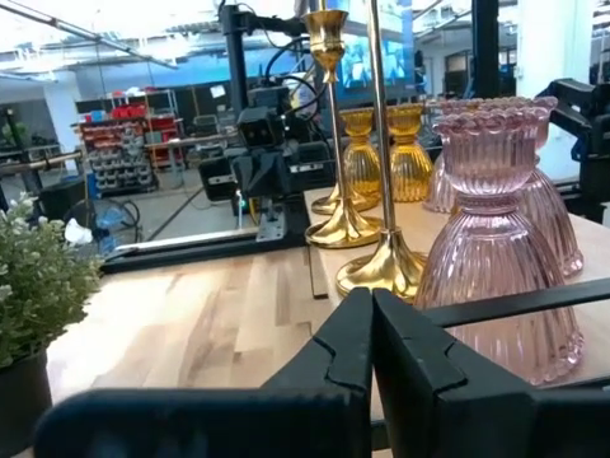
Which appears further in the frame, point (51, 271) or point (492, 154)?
point (51, 271)

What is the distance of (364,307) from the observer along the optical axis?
0.297 ft

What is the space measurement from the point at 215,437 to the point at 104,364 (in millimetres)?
415

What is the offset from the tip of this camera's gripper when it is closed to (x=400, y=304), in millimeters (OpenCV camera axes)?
(4, -3, -16)

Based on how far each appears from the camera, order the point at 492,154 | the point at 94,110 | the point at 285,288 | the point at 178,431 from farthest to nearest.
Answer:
the point at 94,110
the point at 285,288
the point at 492,154
the point at 178,431

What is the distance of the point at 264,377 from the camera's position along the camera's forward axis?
34.8 centimetres

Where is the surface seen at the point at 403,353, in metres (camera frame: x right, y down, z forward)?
(0.018, 0.022, 0.073)

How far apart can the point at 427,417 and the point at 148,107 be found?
13.282 feet

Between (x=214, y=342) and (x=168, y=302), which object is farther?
(x=168, y=302)

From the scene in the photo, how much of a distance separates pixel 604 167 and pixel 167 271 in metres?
0.801

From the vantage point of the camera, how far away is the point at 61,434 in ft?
0.124

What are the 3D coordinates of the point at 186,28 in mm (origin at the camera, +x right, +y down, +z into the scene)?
(-1039, -1763, 3702)

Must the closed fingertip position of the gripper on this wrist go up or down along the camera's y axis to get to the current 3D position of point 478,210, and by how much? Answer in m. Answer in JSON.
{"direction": "up", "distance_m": 0.031}

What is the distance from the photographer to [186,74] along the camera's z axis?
12.617 feet

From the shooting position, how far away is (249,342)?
1.304ft

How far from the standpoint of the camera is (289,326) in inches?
16.34

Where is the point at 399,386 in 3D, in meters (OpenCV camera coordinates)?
(0.018, 0.030, 0.077)

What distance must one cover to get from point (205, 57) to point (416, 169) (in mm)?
3586

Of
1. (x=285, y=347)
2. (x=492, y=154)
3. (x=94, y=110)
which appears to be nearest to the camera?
(x=492, y=154)

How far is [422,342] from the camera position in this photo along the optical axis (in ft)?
0.237

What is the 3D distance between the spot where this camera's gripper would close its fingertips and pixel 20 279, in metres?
0.292

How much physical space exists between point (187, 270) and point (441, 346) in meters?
0.531

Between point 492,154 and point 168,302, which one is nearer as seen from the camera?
point 492,154

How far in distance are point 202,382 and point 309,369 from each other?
32.0cm

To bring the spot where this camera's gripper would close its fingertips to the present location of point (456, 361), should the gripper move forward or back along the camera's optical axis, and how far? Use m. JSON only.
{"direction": "back", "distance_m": 0.044}

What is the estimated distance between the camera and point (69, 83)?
386.1 centimetres

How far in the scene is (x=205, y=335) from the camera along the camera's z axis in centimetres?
41.9
